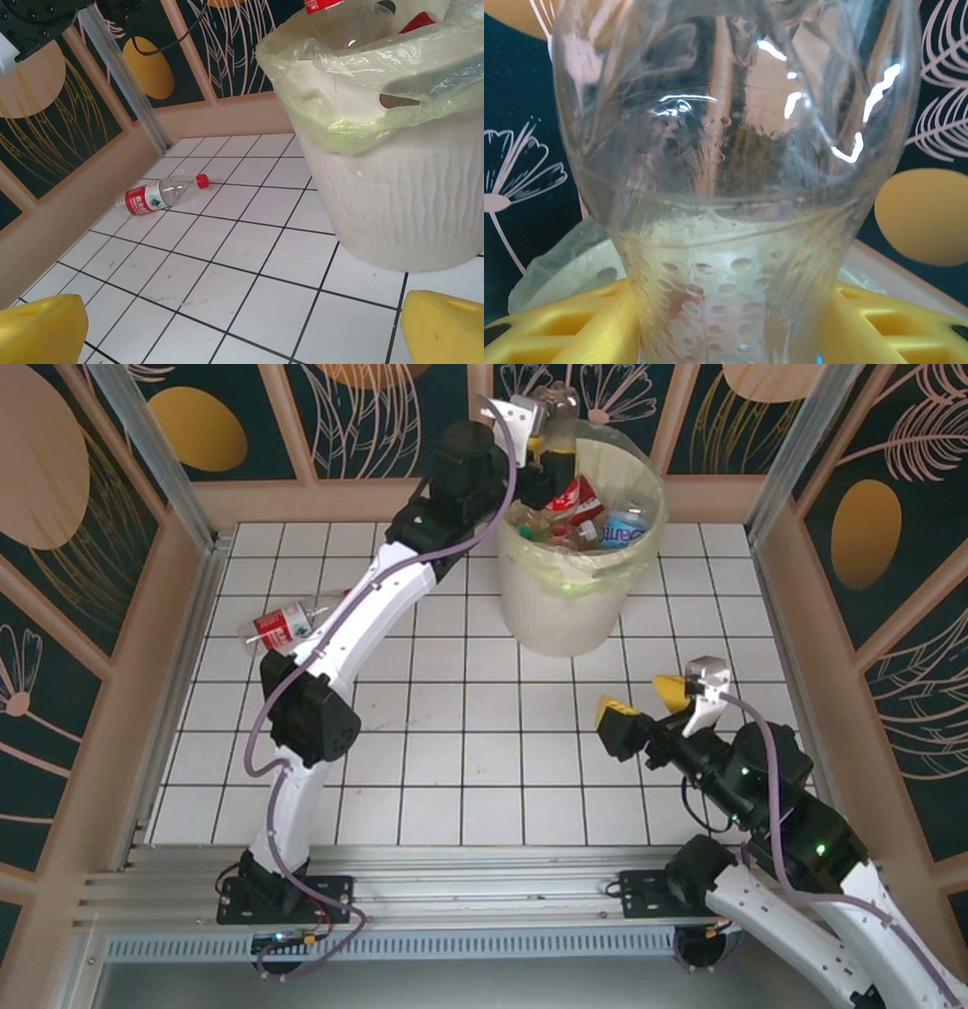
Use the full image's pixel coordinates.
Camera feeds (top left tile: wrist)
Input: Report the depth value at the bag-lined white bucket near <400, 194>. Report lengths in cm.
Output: 33.0 cm or so.
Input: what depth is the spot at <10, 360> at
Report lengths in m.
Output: The depth is 0.062 m.
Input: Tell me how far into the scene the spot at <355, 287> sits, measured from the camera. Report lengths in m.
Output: I'd estimate 0.427 m.
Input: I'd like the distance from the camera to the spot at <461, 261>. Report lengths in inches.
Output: Its depth is about 15.5 in.
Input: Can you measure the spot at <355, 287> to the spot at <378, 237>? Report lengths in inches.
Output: They're about 3.2 in apart.
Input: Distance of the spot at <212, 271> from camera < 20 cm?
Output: no
